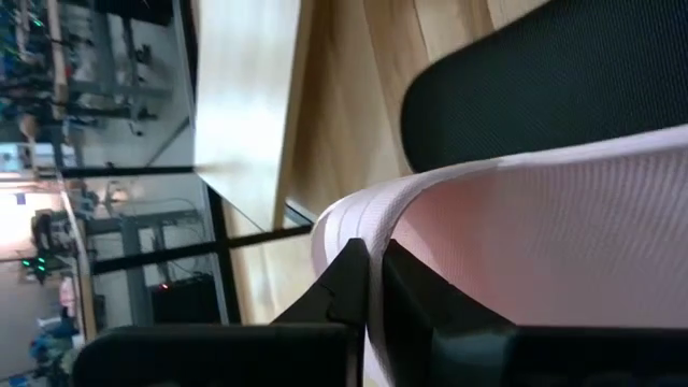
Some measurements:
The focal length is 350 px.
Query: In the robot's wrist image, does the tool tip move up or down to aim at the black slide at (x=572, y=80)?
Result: up
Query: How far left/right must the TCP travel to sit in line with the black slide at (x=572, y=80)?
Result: 0.091m right
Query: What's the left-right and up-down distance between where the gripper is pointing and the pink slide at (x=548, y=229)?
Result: 0.065m right, then 0.000m up
